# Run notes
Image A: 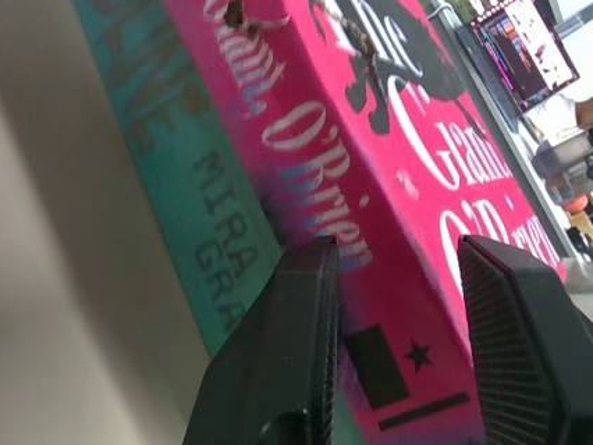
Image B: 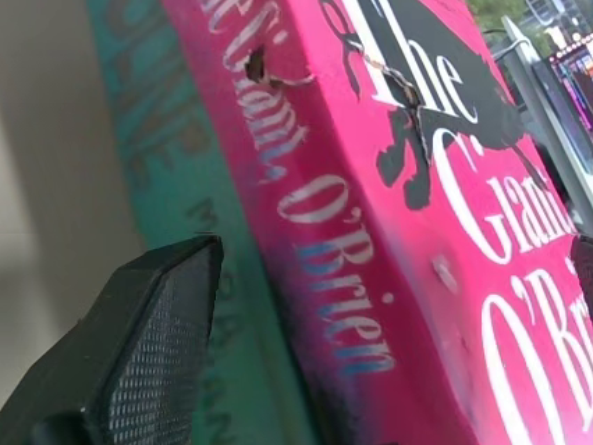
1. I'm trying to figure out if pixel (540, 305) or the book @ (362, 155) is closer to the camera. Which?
the book @ (362, 155)
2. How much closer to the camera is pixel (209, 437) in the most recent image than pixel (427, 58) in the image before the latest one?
91 millimeters
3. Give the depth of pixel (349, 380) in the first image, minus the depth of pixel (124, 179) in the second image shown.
-27 millimeters
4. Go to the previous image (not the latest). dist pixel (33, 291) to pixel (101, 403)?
about 27 millimeters
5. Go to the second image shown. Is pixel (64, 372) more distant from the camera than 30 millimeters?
yes
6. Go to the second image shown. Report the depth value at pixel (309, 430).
about 101 millimeters
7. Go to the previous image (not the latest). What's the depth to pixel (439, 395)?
about 104 millimeters
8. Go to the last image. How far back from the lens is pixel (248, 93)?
about 111 millimeters
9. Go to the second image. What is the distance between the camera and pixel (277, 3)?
about 105 millimeters
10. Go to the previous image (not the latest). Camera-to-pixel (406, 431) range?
about 109 millimeters
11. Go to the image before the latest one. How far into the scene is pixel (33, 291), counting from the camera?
about 116 millimeters
